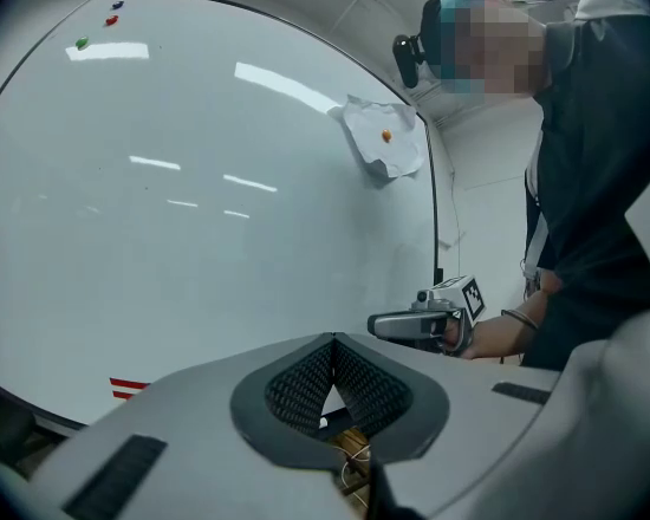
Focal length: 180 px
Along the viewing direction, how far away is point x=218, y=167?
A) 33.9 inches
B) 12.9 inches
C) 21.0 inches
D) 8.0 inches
D
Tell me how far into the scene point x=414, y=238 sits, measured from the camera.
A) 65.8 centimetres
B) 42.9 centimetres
B
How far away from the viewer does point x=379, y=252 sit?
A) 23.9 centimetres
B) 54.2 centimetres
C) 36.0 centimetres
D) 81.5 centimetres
C
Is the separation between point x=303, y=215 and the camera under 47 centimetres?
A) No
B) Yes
B
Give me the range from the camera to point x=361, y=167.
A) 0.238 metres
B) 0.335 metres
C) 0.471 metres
B
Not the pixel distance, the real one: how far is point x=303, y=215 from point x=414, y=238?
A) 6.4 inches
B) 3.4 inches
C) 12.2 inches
C
